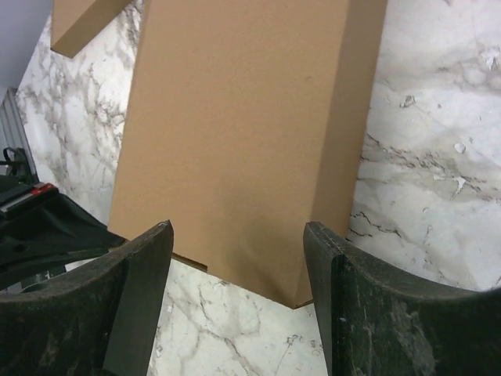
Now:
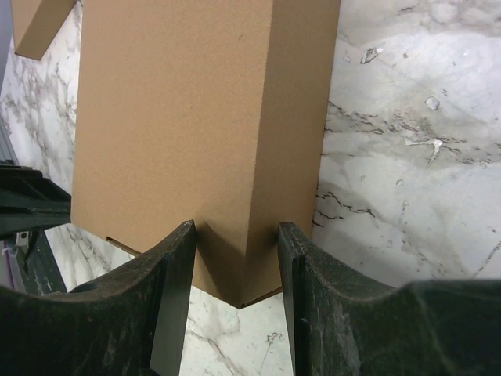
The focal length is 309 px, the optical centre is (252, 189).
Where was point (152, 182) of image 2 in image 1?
[208, 186]
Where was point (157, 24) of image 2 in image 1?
[230, 50]
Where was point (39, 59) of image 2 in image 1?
[71, 57]
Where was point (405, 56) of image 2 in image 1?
[439, 106]
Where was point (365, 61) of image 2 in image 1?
[403, 105]
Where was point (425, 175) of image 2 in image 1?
[449, 206]
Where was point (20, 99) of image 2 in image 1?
[43, 91]
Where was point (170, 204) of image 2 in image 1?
[225, 206]
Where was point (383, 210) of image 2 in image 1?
[409, 232]
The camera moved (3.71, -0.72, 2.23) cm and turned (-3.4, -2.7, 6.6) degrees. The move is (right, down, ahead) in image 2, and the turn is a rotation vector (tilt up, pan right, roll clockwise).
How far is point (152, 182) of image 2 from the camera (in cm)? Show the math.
In image 1: (208, 186)
Lens distortion: small
Corrected for the turn = (208, 186) rotated by (3.4, 2.7, -6.6) degrees = (222, 172)
Parallax in x = 222 - 152 = 70 px
Pixels from centre = 222 - 252 = -30 px
Depth = (focal length * move right - pixels from centre * move ahead) / parallax = (309 * 3.71 - (-30) * 2.23) / 70 = (1146.39 - (-66.9)) / 70 = 1213.29 / 70 = 17.3 cm
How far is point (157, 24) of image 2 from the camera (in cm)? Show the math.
In image 1: (230, 50)
Lens distortion: small
Corrected for the turn = (230, 50) rotated by (3.4, 2.7, -6.6) degrees = (227, 31)
Parallax in x = 227 - 157 = 70 px
Pixels from centre = 227 - 252 = -25 px
Depth = (focal length * move right - pixels from centre * move ahead) / parallax = (309 * 3.71 - (-25) * 2.23) / 70 = (1146.39 - (-55.75)) / 70 = 1202.14 / 70 = 17.2 cm
